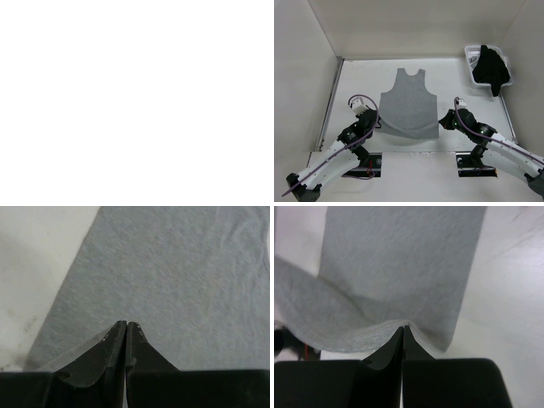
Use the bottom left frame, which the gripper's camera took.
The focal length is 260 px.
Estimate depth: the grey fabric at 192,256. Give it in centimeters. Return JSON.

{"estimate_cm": 37.8}

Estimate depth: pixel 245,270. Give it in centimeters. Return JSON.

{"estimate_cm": 42.8}

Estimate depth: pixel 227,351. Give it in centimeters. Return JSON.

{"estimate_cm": 38.8}

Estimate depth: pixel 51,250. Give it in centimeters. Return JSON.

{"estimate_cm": 28.6}

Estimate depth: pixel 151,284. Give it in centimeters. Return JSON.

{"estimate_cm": 34.0}

